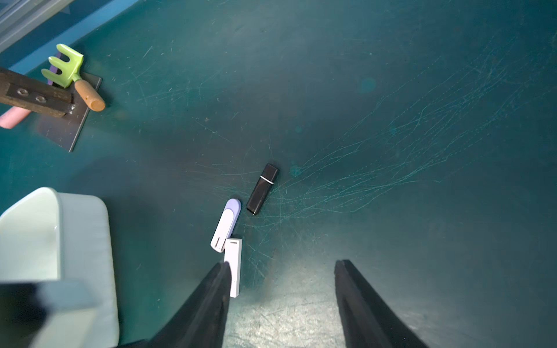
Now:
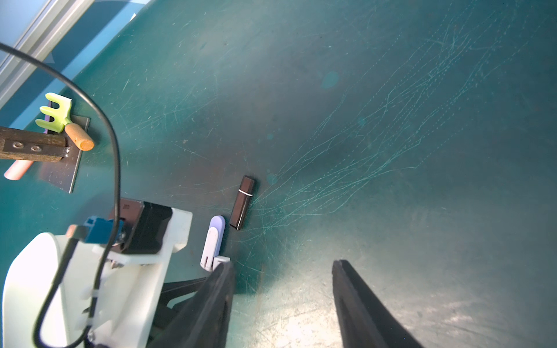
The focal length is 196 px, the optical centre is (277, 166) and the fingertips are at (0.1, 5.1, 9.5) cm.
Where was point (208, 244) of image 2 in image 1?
[221, 225]
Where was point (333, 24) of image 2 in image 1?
[377, 33]
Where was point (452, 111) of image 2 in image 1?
[480, 135]
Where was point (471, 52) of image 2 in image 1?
[505, 84]
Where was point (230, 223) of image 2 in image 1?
[247, 207]
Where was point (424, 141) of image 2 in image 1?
[451, 158]
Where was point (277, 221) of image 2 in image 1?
[296, 213]
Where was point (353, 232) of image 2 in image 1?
[371, 233]
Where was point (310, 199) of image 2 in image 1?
[332, 196]
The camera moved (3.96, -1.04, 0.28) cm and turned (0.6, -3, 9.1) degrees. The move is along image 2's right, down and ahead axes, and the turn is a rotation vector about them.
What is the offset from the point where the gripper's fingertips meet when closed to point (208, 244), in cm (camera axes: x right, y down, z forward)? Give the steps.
Same point in image 1: (221, 225)
Lens distortion: small
Corrected for the turn = (221, 225) rotated by (-0.6, 3, -9.1) degrees = (242, 234)
Shift in x = 242 - 208 = 34 px
Pixels from centre = 242 - 277 = -35 px
Depth = (focal length × move right - pixels from centre × move ahead) / shift = (196 × 3.96 - (-35) × 0.28) / 34 = (776.16 - (-9.8)) / 34 = 785.96 / 34 = 23.1 cm
Right of the camera ≈ -8.3 cm
Down from the camera ≈ 8.7 cm
Offset = (right, down, depth) - fingertips = (-8.3, 8.7, 23.1) - (0.1, 5.1, 9.5) = (-8.4, 3.6, 13.6) cm
Between the fingers? no
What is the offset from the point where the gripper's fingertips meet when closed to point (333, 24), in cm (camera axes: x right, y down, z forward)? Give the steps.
Same point in image 1: (377, 33)
Lens distortion: small
Corrected for the turn = (377, 33) rotated by (-0.6, 3, -9.1) degrees = (367, 17)
Shift in x = 367 - 333 = 34 px
Pixels from centre = 367 - 277 = 90 px
Depth = (focal length × move right - pixels from centre × move ahead) / shift = (196 × 3.96 - 90 × 0.28) / 34 = (776.16 - 25.2) / 34 = 750.96 / 34 = 22.1 cm
Right of the camera ≈ 6.3 cm
Down from the camera ≈ -14.9 cm
Offset = (right, down, depth) - fingertips = (6.3, -14.9, 22.1) - (0.1, 5.1, 9.5) = (6.2, -20.0, 12.6) cm
Between the fingers? no
